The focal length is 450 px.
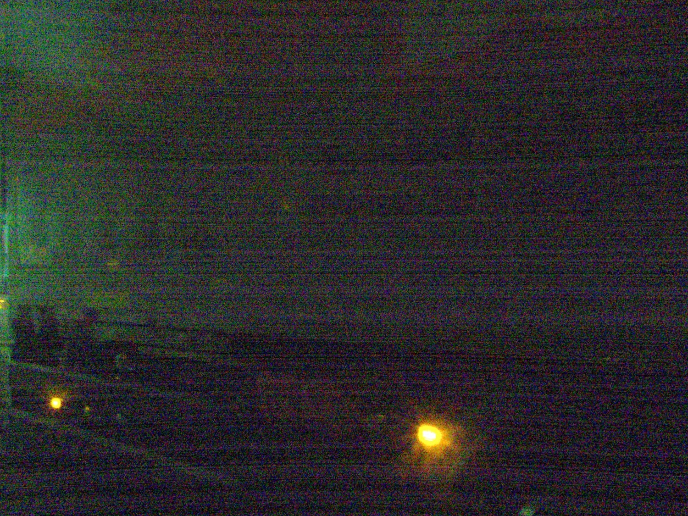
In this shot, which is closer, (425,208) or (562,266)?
(562,266)

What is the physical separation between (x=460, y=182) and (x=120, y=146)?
2.07 metres

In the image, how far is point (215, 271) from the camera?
2.26m

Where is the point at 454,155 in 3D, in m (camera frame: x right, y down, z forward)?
(0.40, -0.36, 1.67)

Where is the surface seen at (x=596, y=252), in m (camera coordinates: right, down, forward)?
(0.77, -0.01, 1.41)

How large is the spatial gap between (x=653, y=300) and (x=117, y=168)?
8.87ft

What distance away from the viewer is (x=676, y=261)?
4.43 ft

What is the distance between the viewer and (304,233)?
6.62 feet

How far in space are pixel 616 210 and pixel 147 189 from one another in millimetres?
2297

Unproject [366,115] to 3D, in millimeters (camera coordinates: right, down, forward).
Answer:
(87, -536, 1780)

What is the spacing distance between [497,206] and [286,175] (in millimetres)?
927

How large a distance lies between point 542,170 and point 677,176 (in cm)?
35

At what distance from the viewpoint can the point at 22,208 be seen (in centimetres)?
323

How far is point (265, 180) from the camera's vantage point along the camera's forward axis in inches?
84.6

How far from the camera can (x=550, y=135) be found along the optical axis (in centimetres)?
148

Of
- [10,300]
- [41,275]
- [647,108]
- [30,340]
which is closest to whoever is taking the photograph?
[647,108]

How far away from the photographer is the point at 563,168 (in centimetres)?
148

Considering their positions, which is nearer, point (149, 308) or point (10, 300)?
point (149, 308)

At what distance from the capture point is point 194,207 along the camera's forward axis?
2.37 m

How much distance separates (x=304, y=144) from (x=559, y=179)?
104 cm

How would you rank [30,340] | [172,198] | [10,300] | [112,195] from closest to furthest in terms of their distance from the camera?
1. [172,198]
2. [112,195]
3. [10,300]
4. [30,340]

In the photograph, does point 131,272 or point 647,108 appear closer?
point 647,108

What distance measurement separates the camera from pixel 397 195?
172 centimetres
